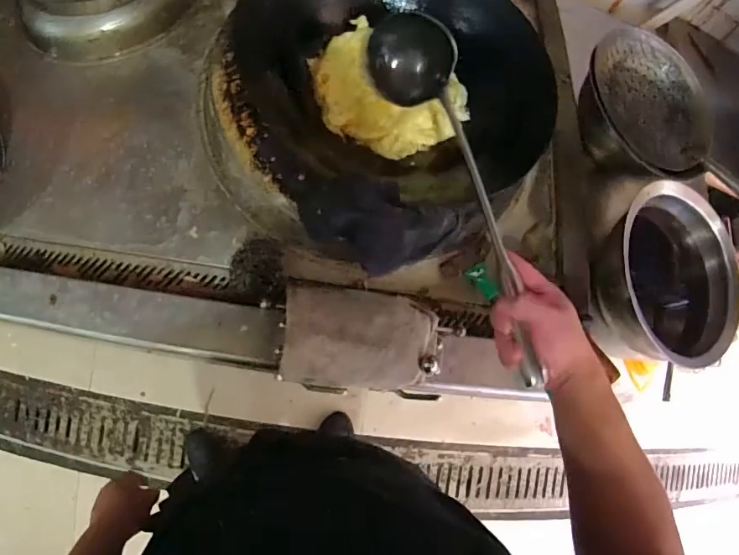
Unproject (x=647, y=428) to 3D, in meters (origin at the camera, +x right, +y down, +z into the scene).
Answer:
(0.949, 0.492, 1.501)

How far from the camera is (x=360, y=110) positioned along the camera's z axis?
2.392 feet

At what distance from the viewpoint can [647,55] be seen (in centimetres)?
80.9

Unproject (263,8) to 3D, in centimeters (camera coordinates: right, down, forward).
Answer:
(-13.6, -37.7, 64.1)

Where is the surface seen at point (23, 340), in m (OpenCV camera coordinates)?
(-0.953, 0.179, 1.193)

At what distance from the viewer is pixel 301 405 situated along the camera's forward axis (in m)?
1.386

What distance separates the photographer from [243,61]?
0.637 m

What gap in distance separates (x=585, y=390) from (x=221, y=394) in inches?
42.98

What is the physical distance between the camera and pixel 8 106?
67.1 centimetres

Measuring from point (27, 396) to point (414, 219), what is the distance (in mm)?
1251

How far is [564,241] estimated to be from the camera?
82.1cm

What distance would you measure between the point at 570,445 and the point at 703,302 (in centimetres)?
50.6

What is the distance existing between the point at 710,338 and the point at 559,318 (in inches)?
18.41

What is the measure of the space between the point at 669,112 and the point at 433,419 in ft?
3.321

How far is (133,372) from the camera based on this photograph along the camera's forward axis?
4.195 ft

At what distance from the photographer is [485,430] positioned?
57.29 inches

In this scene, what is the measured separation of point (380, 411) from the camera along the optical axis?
1432 mm

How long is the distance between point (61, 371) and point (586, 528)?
1.323 metres
